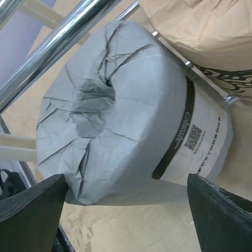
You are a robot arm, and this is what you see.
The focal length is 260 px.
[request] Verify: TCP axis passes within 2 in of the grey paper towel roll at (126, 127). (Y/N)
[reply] Y.
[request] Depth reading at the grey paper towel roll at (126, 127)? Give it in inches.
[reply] 5.1 in.
